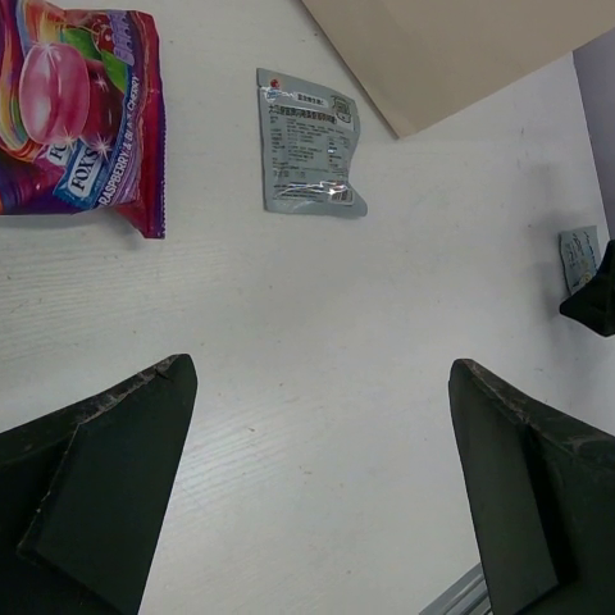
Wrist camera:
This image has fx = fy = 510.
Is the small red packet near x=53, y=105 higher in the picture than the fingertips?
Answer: Yes.
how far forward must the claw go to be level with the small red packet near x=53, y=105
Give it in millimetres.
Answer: ~159 mm.
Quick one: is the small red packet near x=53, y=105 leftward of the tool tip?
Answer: Yes.
